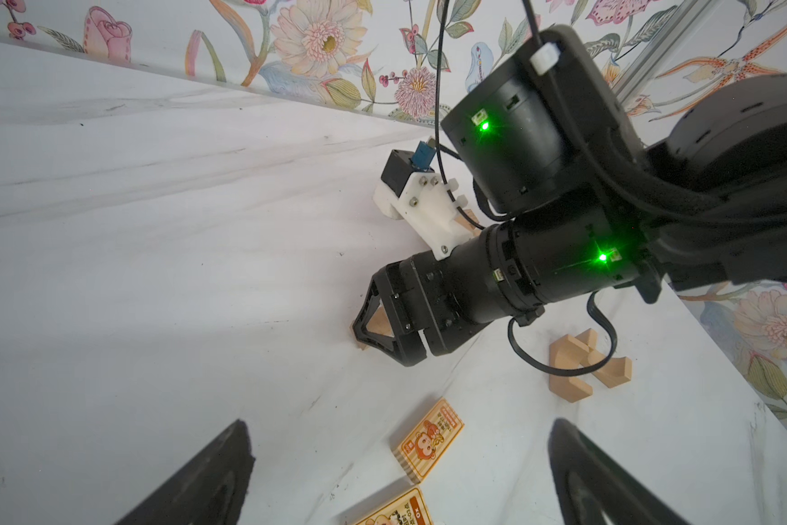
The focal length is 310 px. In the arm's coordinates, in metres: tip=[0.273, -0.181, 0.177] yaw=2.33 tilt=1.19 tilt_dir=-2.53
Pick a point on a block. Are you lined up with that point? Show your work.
Block: pixel (419, 452)
Where the gripper would land if lowered straight down: (313, 497)
Gap right in the picture ~ 0.075 m
Gap up in the picture ~ 0.027 m
Picture right, in the arm's axes = (cos(yaw), sin(yaw)) = (cos(2.33), sin(2.33)) = (-0.688, 0.725)
Picture up, in the arm's axes = (-sin(yaw), cos(yaw)) = (-0.725, -0.688)
Move = gap right * picture right + gap up * picture up = 0.075 * (-0.688, 0.725) + 0.027 * (-0.725, -0.688) = (-0.071, 0.036) m
Goal = tip + move = (0.273, -0.181) + (-0.071, 0.036) = (0.202, -0.145) m
Length of the move = sqrt((-0.071)**2 + 0.036**2) = 0.080 m
Lined up (within 0.02 m)? 0.080 >= 0.02, so no
